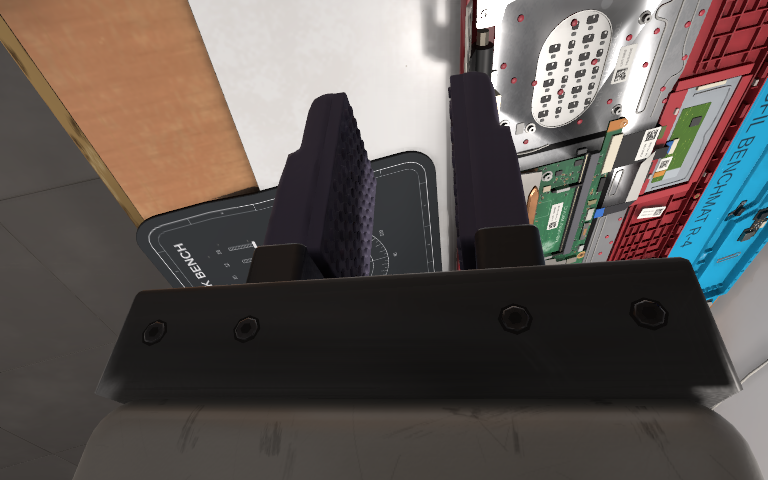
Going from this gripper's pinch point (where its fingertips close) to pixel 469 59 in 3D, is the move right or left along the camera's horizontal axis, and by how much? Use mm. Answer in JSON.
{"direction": "right", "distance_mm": 33}

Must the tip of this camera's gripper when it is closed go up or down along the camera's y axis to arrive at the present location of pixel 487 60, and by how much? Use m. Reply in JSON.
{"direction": "up", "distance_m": 0.058}

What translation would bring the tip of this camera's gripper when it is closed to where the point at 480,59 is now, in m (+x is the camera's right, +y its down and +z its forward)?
(0.041, -0.058, 0.082)

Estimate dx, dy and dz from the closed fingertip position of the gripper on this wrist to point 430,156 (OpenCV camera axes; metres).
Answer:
(0.022, -0.021, 0.138)

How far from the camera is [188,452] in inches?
2.37

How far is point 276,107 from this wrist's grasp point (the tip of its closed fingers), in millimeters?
117

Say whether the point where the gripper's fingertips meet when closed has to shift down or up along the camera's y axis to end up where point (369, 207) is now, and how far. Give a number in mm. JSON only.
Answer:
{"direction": "down", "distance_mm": 21}

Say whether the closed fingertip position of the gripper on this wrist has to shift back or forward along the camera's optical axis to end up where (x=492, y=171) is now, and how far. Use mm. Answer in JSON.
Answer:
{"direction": "back", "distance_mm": 41}

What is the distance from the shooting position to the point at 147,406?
0.068m

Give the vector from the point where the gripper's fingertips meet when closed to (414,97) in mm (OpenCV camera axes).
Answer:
(10, -48, 108)

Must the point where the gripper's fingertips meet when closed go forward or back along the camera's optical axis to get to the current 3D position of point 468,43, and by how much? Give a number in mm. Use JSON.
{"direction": "forward", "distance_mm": 65}

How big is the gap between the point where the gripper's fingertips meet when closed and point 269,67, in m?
0.112

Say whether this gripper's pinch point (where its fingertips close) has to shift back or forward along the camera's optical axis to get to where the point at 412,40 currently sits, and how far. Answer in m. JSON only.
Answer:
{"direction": "forward", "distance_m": 0.086}

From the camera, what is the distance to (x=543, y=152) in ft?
0.908

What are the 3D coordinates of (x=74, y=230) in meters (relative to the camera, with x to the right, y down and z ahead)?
(-0.796, -0.024, 1.087)

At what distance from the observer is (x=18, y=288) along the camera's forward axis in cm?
116.6

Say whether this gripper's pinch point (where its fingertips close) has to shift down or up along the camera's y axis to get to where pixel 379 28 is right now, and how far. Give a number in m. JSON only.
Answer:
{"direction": "up", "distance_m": 0.071}

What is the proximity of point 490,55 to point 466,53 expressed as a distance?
0.021 m

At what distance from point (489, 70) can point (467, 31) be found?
0.105ft
